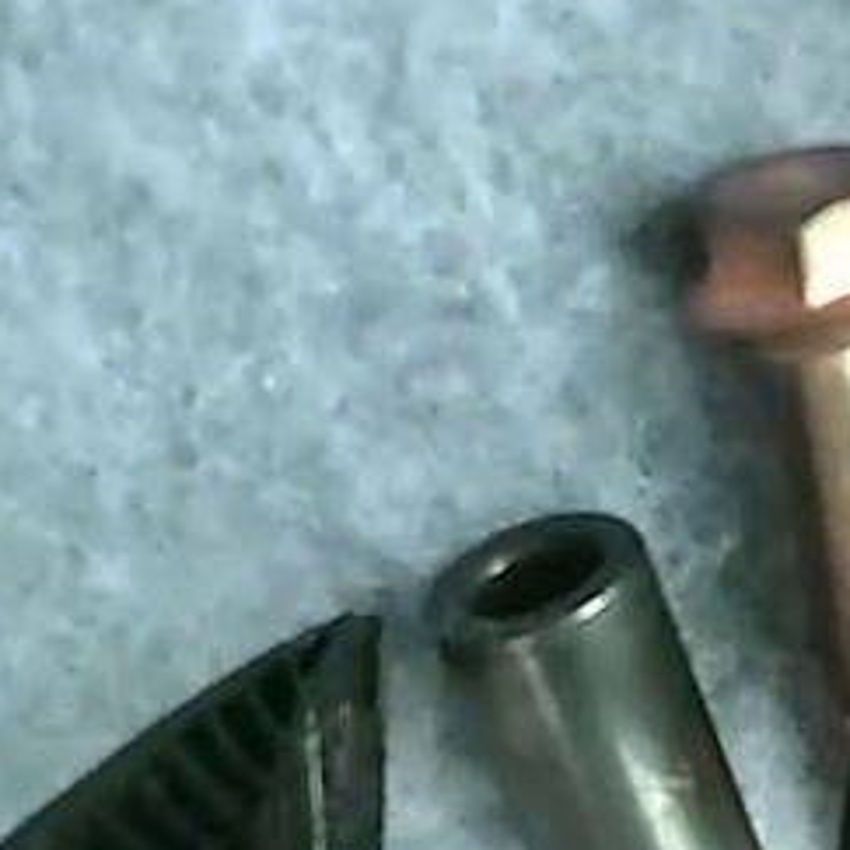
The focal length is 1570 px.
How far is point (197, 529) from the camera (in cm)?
11.8
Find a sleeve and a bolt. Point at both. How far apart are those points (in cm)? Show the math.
Sleeve: pixel (599, 753), depth: about 11.2 cm
Bolt: pixel (844, 369), depth: about 11.0 cm
Difference in the image plane: about 3.2 cm
Depth difference = 11.2 - 11.0 = 0.2 cm
Total distance = sqrt(difference in the image plane^2 + depth difference^2) = sqrt(3.2^2 + 0.2^2) = 3.2 cm
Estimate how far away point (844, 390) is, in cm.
11.0
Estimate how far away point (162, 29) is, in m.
0.104
